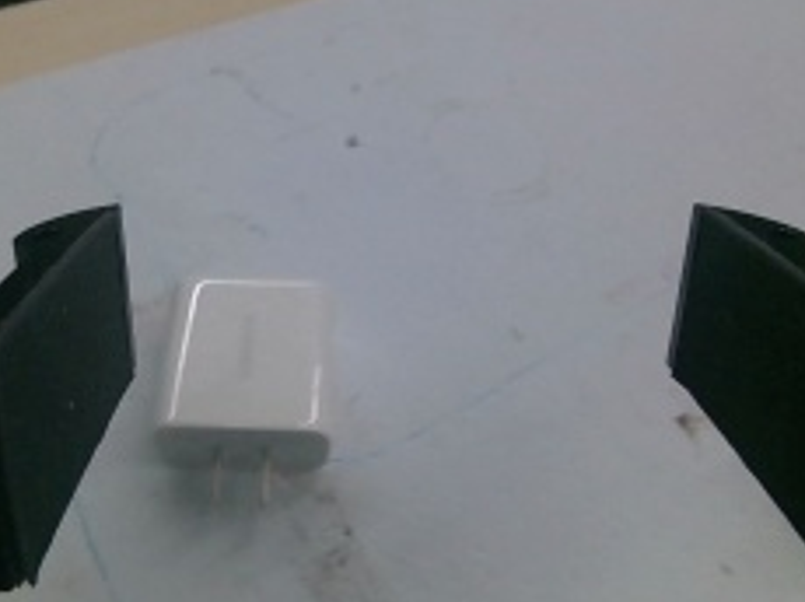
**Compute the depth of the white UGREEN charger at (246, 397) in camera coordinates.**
Approx. 199 millimetres

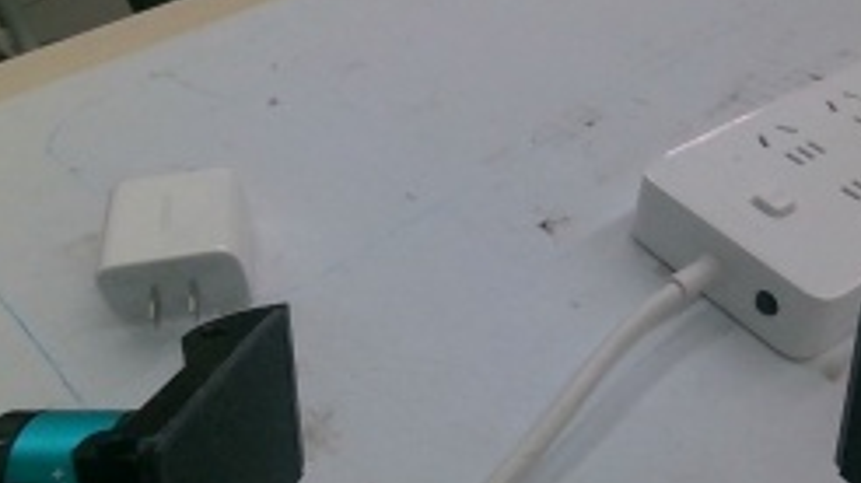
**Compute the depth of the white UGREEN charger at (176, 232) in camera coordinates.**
Approx. 254 millimetres

